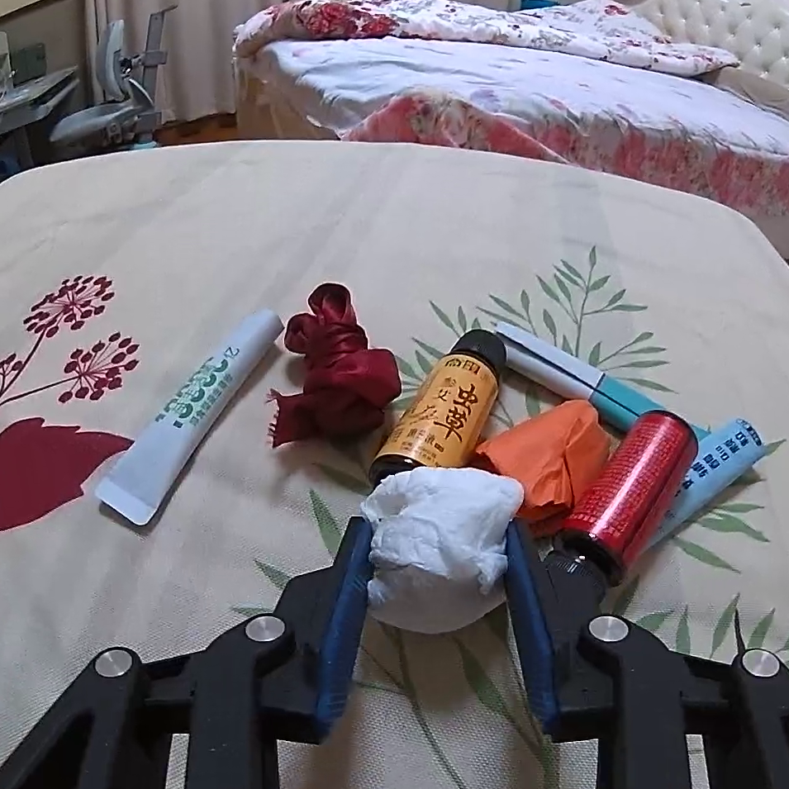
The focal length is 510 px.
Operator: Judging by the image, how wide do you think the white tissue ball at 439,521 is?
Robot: 2.9 centimeters
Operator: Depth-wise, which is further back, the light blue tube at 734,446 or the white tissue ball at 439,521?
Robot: the light blue tube
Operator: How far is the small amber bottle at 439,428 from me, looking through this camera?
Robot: 14.6 centimeters
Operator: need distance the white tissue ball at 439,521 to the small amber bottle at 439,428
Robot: 4.1 centimeters
